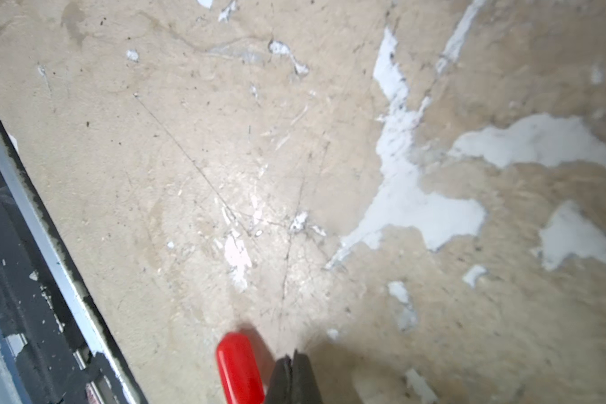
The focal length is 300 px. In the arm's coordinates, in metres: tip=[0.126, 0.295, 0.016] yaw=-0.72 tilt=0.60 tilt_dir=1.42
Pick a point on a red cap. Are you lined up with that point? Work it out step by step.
Red cap: pixel (235, 354)
Going straight down, the gripper lands at: (299, 363)
Gap right in the image: about -0.023 m
Gap up in the image: about 0.001 m
Image right, in the arm's axes = (cos(yaw), sin(yaw)) = (cos(-0.72), sin(-0.72)) = (0.752, -0.659)
Image up, in the arm's axes = (-sin(yaw), cos(yaw)) = (0.659, 0.752)
Move = gap right * image right + gap up * image up = -0.023 * (0.752, -0.659) + 0.001 * (0.659, 0.752) = (-0.017, 0.016) m
New position = tip + move = (0.126, 0.295) + (-0.017, 0.016) = (0.109, 0.311) m
Length of the move = sqrt((-0.017)^2 + 0.016^2) = 0.023 m
Lined up (within 0.02 m)? 0.023 >= 0.02, so no
